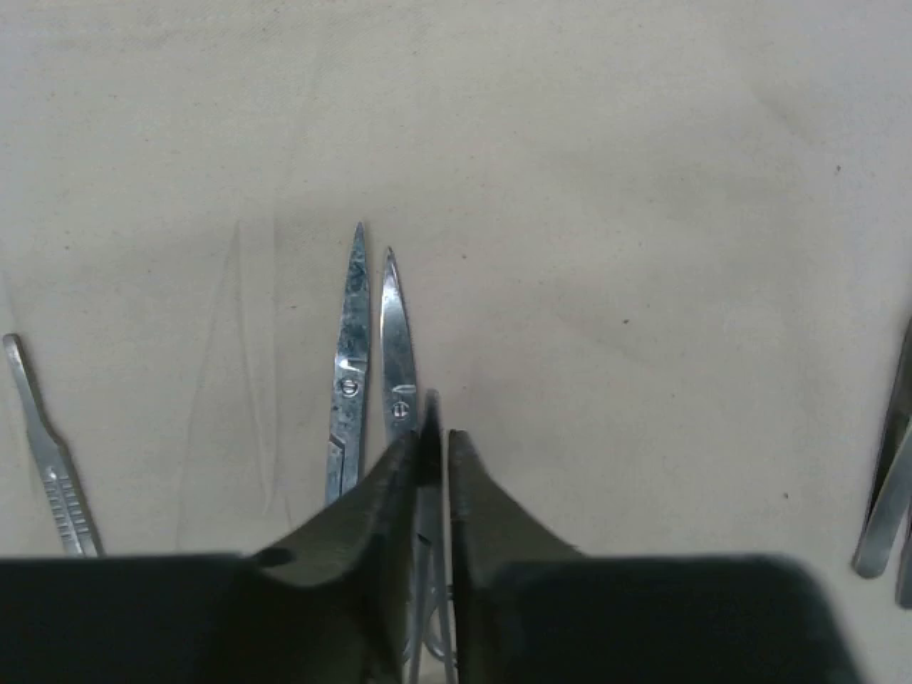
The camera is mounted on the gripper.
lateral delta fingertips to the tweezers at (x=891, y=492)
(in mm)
Right: 145 millimetres.

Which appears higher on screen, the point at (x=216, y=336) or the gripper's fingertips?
The point at (x=216, y=336).

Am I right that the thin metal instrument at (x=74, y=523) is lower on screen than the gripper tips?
Yes.

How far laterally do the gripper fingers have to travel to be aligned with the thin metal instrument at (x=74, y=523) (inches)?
Left: 4.6 inches.

